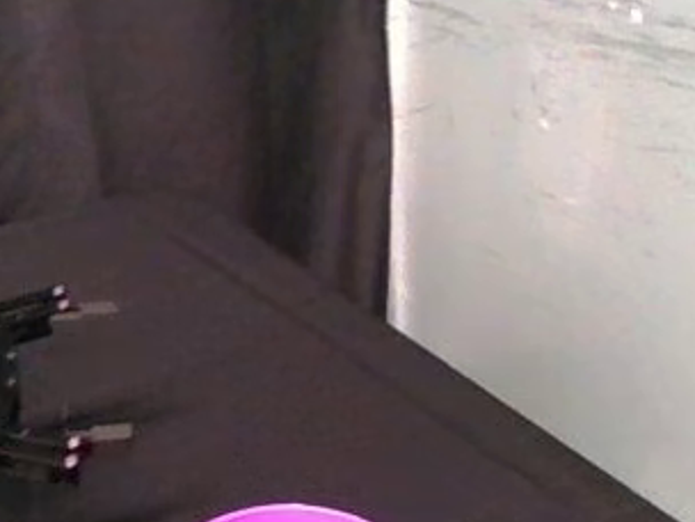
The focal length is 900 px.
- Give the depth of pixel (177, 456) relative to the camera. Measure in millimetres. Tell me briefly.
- Close to 535 millimetres.
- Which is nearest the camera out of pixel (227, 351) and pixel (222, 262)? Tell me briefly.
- Looks like pixel (227, 351).
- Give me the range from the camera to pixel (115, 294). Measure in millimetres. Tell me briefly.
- Somewhere near 717 millimetres.
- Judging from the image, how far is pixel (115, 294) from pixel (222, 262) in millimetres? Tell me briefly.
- Roughly 101 millimetres.
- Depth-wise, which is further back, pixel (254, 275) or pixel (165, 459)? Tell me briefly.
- Farther: pixel (254, 275)
